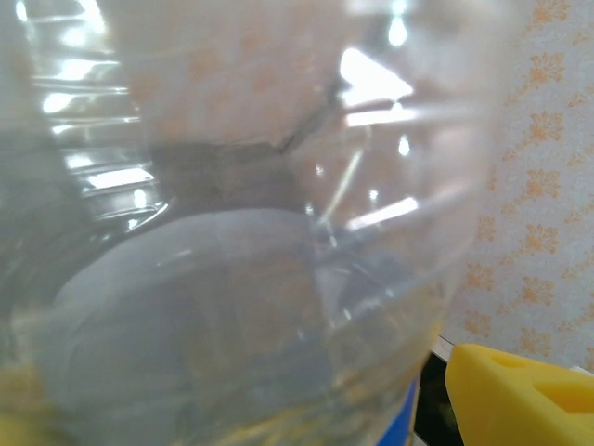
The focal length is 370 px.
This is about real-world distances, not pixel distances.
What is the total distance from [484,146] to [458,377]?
650 mm

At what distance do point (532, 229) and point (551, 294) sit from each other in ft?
0.367

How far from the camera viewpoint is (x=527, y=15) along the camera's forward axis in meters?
0.580

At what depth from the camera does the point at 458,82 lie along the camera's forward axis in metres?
0.606

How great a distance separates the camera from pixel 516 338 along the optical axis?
0.650 meters

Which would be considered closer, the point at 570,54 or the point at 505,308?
the point at 570,54

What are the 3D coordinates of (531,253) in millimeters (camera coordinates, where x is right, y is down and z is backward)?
(409, 50, -620)

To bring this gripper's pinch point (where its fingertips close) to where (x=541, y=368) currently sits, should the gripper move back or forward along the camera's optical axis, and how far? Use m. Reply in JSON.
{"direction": "back", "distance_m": 0.019}

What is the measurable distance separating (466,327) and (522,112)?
0.400 metres

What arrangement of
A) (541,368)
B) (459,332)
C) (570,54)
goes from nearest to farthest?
1. (541,368)
2. (570,54)
3. (459,332)

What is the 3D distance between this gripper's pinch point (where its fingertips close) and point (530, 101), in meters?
0.675

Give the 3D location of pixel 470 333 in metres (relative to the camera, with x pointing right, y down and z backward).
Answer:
(0.343, 0.211, -0.700)

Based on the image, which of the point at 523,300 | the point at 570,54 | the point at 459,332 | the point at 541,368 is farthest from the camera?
the point at 459,332

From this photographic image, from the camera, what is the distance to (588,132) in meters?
0.548

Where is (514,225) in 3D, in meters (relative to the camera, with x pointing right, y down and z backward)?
(0.386, 0.003, -0.629)

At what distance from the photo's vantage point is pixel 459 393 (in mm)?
88

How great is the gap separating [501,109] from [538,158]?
0.338 feet

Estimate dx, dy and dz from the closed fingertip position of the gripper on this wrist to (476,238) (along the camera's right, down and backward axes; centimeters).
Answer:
(34.0, -0.8, -57.9)

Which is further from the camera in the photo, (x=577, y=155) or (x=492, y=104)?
(x=492, y=104)

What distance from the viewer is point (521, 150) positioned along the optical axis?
23.98 inches

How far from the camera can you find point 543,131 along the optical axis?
0.587 meters

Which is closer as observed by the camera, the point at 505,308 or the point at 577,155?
the point at 577,155

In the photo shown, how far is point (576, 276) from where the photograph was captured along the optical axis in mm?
584

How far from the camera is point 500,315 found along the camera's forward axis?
2.188ft

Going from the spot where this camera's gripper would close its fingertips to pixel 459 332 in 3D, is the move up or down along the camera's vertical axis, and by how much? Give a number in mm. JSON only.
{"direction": "down", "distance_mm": 177}

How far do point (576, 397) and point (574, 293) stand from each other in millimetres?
663

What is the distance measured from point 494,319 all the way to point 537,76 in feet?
1.386
